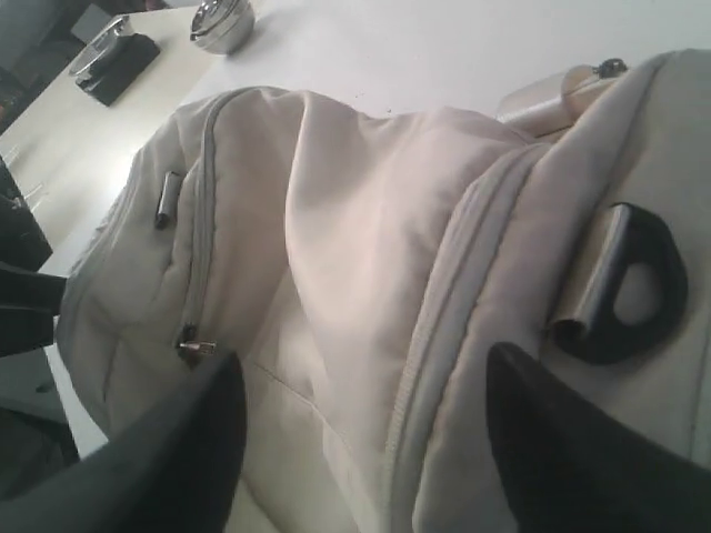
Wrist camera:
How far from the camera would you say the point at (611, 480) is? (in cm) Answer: around 6.8 centimeters
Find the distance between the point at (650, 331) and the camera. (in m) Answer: around 0.163 meters
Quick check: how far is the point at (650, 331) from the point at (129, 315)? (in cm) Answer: around 38.2 centimeters
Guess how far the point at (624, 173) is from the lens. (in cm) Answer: around 18.9 centimeters
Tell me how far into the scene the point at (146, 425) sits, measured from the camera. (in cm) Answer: around 8.7 centimeters
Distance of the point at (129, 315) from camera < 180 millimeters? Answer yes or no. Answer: no
